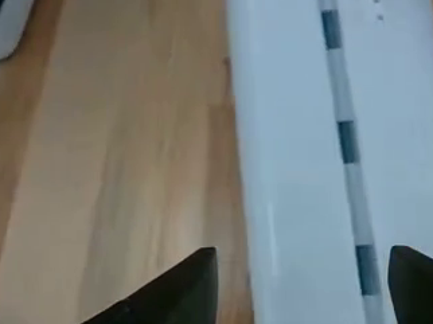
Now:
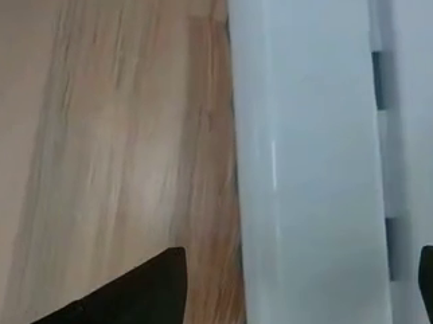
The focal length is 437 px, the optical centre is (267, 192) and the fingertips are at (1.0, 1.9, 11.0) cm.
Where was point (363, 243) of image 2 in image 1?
[339, 265]
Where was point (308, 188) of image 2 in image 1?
[295, 222]
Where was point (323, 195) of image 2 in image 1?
[306, 228]
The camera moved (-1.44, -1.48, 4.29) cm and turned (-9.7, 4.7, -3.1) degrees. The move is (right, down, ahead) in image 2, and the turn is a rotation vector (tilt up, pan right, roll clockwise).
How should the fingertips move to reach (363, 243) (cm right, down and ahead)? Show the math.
In image 1: (339, 265)
Lens distortion: small
With the camera's turn undone = (339, 265) rotated by (9.7, -4.7, 3.1) degrees = (300, 193)
Parallax in x = 300 − 363 = -63 px
Pixels from centre = 300 − 267 = 33 px
Depth = (focal length × move right − pixels from centre × move ahead) ÷ parallax = (437 × (-1.44) − 33 × 4.29) ÷ (-63) = (-629.28 − 141.57) ÷ (-63) = -770.85 ÷ (-63) = 12.2 cm
Right of the camera = (x − centre x) × depth ÷ focal length = (363 − 267) × 12.2 ÷ 437 = 2.7 cm
Down from the camera = (y − centre y) × depth ÷ focal length = (243 − 192) × 12.2 ÷ 437 = 1.4 cm
Offset = (right, down, depth) − fingertips = (2.7, 1.4, 12.2) − (1.0, 1.9, 11.0) = (1.7, -0.5, 1.2) cm
Would the fingertips close on that exact spot? maybe
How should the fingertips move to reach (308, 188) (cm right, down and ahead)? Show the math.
In image 1: (295, 222)
Lens distortion: small
With the camera's turn undone = (295, 222) rotated by (9.7, -4.7, 3.1) degrees = (259, 148)
Parallax in x = 259 − 308 = -49 px
Pixels from centre = 259 − 267 = -8 px
Depth = (focal length × move right − pixels from centre × move ahead) ÷ parallax = (437 × (-1.44) − (-8) × 4.29) ÷ (-49) = (-629.28 − (-34.32)) ÷ (-49) = -594.96 ÷ (-49) = 12.1 cm
Right of the camera = (x − centre x) × depth ÷ focal length = (308 − 267) × 12.1 ÷ 437 = 1.1 cm
Down from the camera = (y − centre y) × depth ÷ focal length = (188 − 192) × 12.1 ÷ 437 = -0.1 cm
Offset = (right, down, depth) − fingertips = (1.1, -0.1, 12.1) − (1.0, 1.9, 11.0) = (0.1, -2.0, 1.1) cm
Would the fingertips close on that exact spot? no
